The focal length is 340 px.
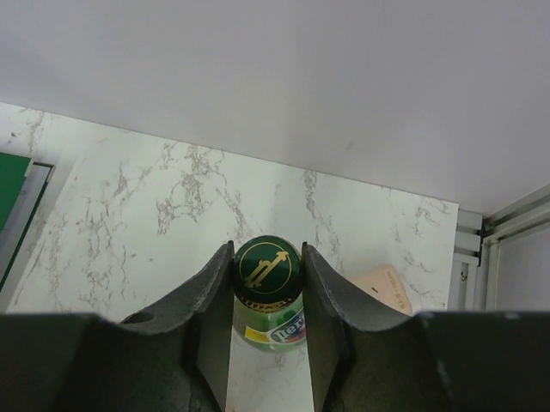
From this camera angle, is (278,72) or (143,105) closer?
(278,72)

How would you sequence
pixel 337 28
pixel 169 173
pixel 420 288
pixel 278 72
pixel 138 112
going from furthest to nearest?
1. pixel 169 173
2. pixel 138 112
3. pixel 420 288
4. pixel 278 72
5. pixel 337 28

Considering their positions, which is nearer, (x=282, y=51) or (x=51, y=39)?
(x=282, y=51)

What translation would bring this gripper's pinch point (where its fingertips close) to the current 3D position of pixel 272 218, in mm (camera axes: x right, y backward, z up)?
(1, -291, 5)

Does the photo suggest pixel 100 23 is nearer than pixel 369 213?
Yes

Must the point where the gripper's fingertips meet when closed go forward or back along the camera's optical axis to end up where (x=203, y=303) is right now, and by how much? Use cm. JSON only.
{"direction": "back", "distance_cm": 6.7}

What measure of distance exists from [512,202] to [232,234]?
34.3cm

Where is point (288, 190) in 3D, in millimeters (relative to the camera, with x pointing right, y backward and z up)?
(20, -452, 21)

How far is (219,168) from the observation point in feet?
1.537

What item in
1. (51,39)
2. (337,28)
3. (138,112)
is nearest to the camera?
(337,28)

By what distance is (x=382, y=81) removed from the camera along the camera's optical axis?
27.1cm

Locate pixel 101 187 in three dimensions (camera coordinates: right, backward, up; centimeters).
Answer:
(-24.1, -46.9, 2.7)

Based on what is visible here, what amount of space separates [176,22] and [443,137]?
0.852ft

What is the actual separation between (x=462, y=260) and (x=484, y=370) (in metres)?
0.456

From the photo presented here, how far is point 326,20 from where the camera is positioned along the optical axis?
23.2 centimetres

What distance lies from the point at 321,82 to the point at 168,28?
13.7 cm

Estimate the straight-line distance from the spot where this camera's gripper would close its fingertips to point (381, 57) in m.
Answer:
0.184

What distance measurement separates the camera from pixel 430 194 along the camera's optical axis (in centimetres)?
43.2

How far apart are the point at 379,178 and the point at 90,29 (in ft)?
1.158

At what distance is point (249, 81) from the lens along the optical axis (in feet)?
1.045

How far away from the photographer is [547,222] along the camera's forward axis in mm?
358

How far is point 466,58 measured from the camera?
0.230m

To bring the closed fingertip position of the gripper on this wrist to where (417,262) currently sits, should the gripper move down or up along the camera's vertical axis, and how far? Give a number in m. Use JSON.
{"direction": "down", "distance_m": 0.048}

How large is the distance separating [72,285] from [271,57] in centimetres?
37.0

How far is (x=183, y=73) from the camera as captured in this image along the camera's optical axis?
1.093 ft

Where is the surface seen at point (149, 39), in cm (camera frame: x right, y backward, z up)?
(-11.2, -29.9, 15.1)

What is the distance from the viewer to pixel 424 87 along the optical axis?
0.266 metres
